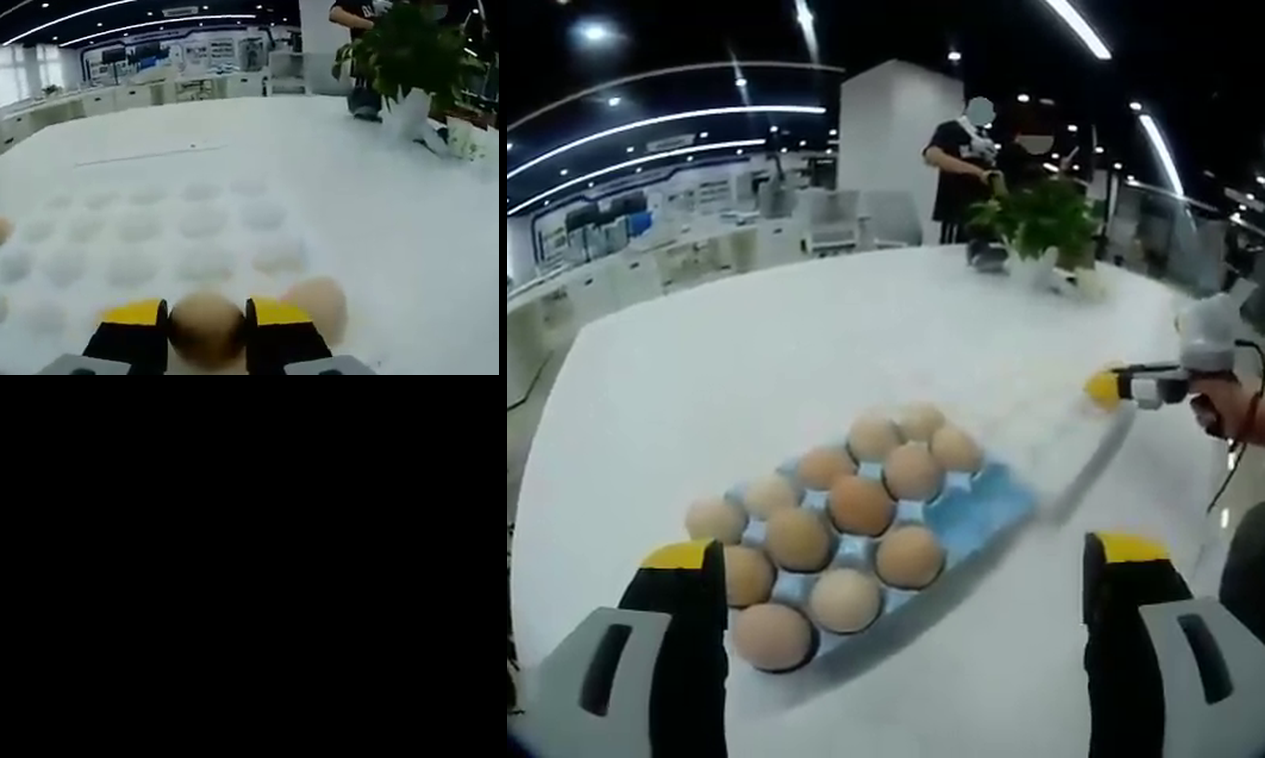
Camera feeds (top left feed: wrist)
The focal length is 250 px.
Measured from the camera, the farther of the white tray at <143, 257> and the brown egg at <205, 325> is the white tray.
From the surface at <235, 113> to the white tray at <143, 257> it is 61.0cm.
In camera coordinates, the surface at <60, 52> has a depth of 472.1cm.
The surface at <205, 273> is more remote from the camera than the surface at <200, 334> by 8.2cm.
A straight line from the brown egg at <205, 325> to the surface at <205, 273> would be 8.2cm long.
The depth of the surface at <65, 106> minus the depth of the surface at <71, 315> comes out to 262.0cm.
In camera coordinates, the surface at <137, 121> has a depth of 69.8cm.
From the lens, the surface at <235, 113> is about 71.9cm away.
